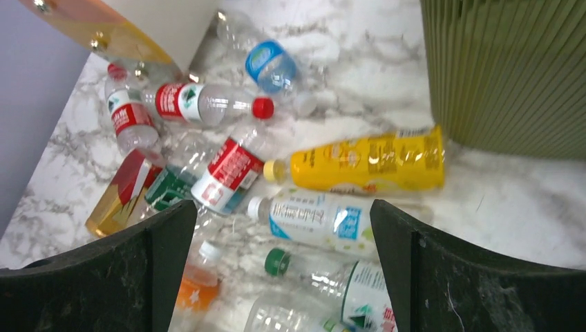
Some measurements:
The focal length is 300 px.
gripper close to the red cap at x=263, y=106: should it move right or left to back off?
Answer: right
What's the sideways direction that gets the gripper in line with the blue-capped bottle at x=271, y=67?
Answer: left
